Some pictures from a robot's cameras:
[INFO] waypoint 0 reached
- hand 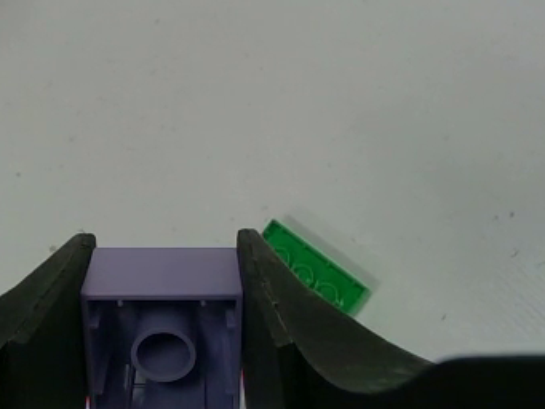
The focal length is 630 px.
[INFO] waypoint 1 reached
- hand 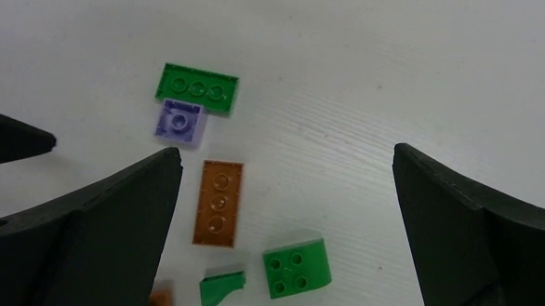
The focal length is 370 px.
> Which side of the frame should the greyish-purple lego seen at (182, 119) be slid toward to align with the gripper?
right
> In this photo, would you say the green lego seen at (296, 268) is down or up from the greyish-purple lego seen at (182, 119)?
down
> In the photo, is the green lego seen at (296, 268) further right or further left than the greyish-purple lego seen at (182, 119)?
right
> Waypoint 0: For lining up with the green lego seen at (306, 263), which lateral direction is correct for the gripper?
right
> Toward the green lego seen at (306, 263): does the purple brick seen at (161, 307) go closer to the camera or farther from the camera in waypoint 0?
farther
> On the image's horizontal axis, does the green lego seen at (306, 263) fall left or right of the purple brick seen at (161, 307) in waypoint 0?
right
